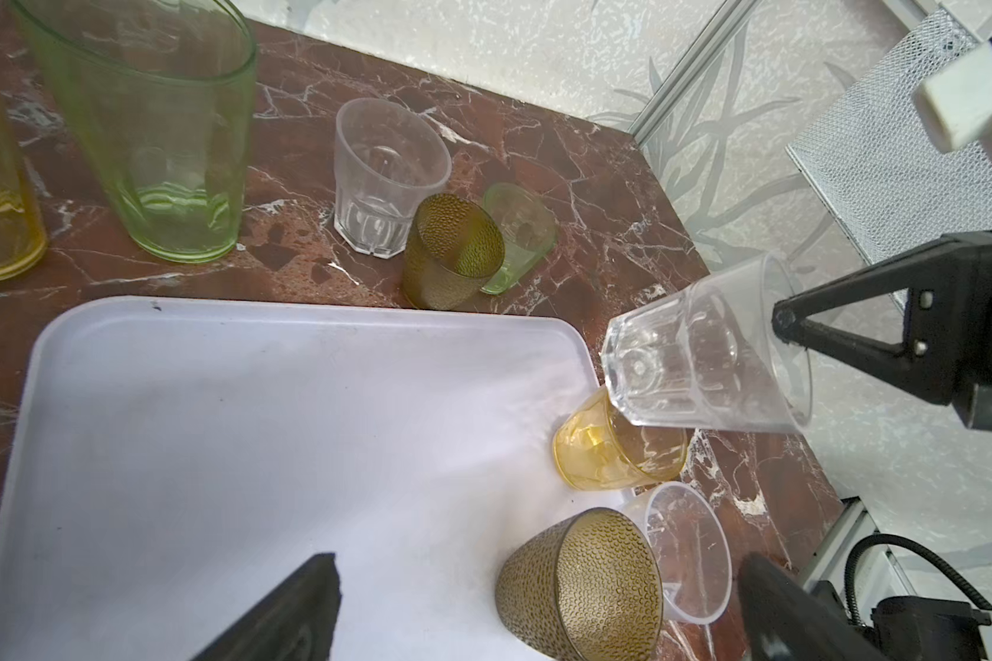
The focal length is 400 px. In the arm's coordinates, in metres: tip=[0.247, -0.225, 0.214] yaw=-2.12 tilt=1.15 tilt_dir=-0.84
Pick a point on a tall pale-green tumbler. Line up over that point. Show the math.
Tall pale-green tumbler: pixel (128, 42)
Going straight down, the gripper lands at: (361, 614)
Error right in the picture ≈ -0.191 m
Error up in the picture ≈ 0.226 m
Picture right, in the arm's axes = (cos(yaw), sin(yaw)) = (cos(-2.12), sin(-2.12)) = (-0.522, -0.853)
Picture up, in the arm's axes = (-sin(yaw), cos(yaw)) = (0.853, -0.522)
Move = error right · picture right + error up · picture up = -0.191 · (-0.522, -0.853) + 0.226 · (0.853, -0.522) = (0.292, 0.045) m
New position = tip + move = (0.247, -0.225) + (0.292, 0.045) = (0.539, -0.180) m
Length of the move = √(0.292² + 0.045²) = 0.295 m
Lined up before the move (within 0.02 m)? 0.295 ≥ 0.02, so no
